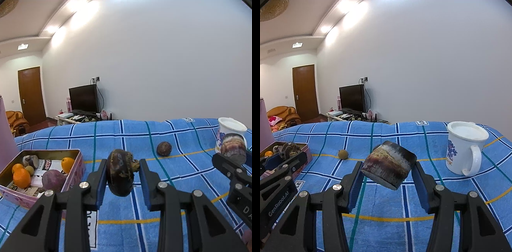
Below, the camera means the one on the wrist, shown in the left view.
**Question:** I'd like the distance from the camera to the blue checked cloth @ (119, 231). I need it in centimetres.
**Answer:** 11.4 cm

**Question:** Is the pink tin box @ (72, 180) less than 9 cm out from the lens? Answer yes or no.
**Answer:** no

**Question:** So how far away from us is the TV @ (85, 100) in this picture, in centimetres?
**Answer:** 182.4 cm

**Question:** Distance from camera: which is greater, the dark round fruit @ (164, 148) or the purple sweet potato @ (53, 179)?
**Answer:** the dark round fruit

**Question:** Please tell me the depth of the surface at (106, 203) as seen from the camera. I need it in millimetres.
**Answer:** 163 mm

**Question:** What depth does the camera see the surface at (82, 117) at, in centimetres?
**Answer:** 183.4 cm

